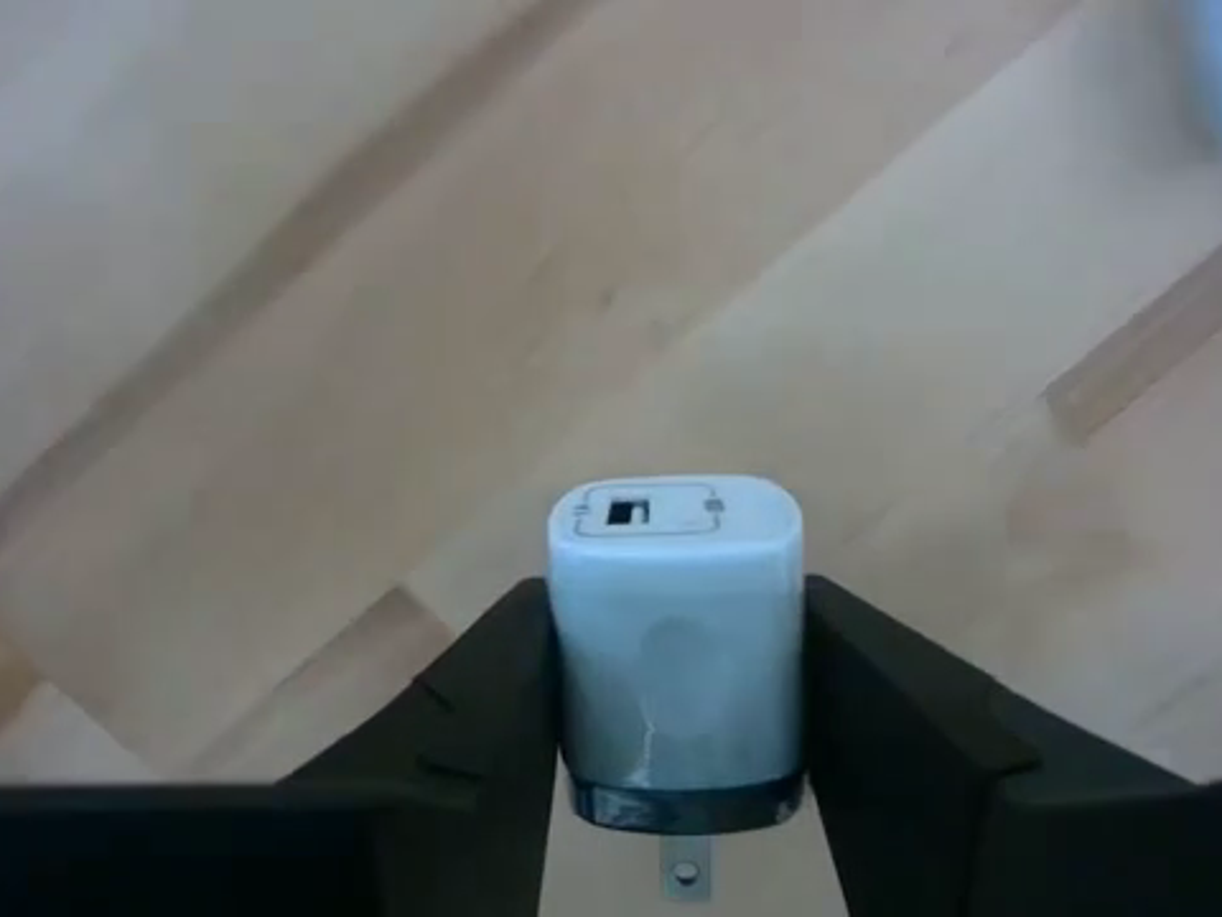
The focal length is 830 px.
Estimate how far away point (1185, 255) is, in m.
0.126
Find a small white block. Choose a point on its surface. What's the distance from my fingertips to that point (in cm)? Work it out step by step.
Where the fingertips would meet: at (682, 610), depth ≈ 11.0 cm
Small white block: at (673, 625), depth ≈ 8.4 cm
Ahead = object depth - fingertip depth = 8.4 - 11.0 = -2.6 cm
Right of the fingertips ≈ -0.3 cm
Down from the fingertips ≈ -0.3 cm
Straight-line distance = √(ahead² + right² + down²) = √((-2.6)² + (-0.3)² + (-0.3)²) = 2.6 cm
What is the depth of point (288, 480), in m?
0.124
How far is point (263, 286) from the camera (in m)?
0.118
